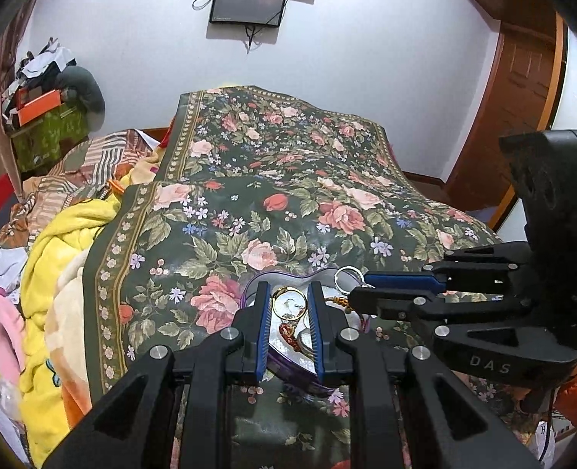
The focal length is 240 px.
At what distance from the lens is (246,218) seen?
0.257 meters

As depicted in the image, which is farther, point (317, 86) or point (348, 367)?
point (317, 86)

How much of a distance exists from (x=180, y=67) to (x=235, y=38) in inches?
14.38

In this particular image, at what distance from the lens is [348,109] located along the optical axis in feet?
4.745

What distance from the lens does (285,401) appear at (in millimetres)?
135

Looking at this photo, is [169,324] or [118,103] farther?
[118,103]

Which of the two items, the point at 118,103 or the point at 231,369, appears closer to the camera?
the point at 231,369

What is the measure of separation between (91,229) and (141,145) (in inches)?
24.94

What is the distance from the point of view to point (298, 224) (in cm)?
25.2

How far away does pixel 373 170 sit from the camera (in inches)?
26.90

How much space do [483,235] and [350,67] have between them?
144.2 centimetres

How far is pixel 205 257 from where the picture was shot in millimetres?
216

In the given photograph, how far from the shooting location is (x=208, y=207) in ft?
0.858

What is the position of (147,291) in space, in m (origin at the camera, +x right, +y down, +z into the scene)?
(-0.120, 0.049, 0.171)

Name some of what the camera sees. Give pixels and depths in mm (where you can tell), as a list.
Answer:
- gold ring (288,304)
- dark green floral bedspread (290,183): 311 mm
- wooden door (519,80)
- dark screen (248,3)
- crumpled yellow blanket (64,244)

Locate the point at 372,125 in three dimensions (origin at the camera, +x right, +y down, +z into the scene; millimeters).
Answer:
(331, -431, 814)

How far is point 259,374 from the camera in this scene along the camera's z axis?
0.226 ft

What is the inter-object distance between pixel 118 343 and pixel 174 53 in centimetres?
149.8
